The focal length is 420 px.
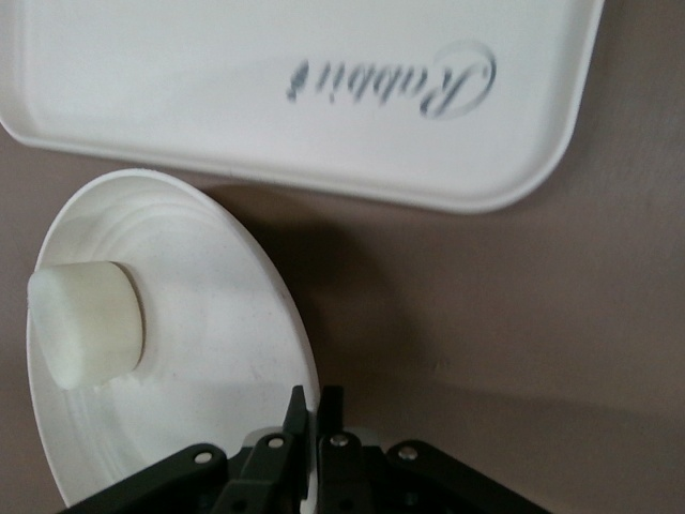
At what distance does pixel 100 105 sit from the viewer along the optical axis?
0.225m

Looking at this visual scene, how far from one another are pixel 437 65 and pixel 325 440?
5.51 inches

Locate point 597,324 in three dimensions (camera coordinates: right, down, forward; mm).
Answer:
(96, 25, 156)

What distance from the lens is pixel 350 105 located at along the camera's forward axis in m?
0.174

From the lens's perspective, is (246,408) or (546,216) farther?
(246,408)

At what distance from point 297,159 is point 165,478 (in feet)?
0.432

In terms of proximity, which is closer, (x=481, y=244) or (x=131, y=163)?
(x=481, y=244)

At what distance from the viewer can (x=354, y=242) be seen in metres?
0.185

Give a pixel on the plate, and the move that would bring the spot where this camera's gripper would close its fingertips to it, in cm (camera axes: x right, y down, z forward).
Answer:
(204, 354), offset (-5.7, -1.3, 3.5)

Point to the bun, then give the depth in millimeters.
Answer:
(89, 324), 191 millimeters

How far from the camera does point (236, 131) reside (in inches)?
7.67

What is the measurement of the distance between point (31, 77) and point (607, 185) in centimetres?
30.7

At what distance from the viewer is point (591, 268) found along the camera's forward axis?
154 mm

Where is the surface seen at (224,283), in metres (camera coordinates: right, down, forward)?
(-0.054, 0.011, 0.186)

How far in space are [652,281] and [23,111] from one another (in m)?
0.335

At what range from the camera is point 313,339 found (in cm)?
19.7

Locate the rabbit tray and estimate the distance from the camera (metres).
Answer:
[322,96], 0.178 metres

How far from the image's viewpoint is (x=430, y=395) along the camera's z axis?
181mm

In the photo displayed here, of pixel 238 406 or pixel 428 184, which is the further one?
pixel 238 406

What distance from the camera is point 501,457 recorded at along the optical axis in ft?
0.570
